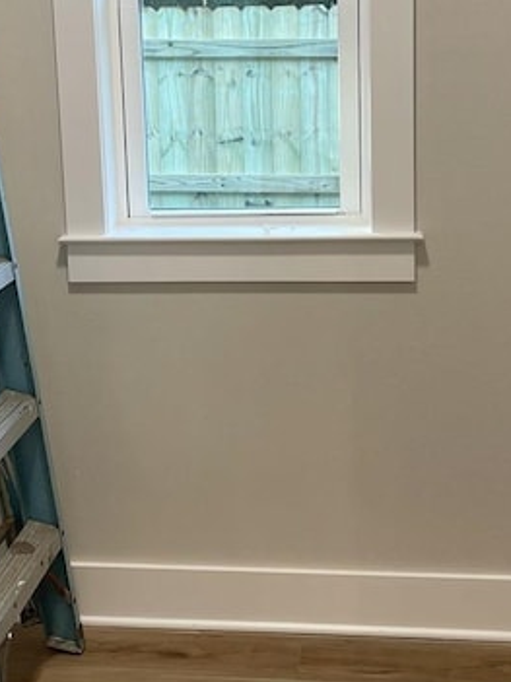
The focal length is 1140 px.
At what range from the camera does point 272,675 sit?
2475 millimetres

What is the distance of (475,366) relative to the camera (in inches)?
96.9

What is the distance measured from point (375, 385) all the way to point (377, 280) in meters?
0.23

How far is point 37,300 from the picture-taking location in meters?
2.50

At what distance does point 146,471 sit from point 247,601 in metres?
0.37

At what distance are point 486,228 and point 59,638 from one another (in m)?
1.28

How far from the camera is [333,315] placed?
2.46 metres

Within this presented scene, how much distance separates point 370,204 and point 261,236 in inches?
9.5

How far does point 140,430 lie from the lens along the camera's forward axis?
256cm

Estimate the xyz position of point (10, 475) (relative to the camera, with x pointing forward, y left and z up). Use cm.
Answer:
(250, 54, -29)

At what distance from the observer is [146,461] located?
102 inches

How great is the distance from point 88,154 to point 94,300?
32cm

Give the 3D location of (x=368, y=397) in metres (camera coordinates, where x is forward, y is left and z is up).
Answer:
(2.50, -0.24, -0.12)

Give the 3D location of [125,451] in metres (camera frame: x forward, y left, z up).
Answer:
(2.58, 0.29, -0.24)

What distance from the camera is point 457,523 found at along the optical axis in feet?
8.39

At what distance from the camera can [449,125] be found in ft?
7.62

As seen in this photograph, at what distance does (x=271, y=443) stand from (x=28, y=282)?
2.11 ft

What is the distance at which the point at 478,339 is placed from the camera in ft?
8.02
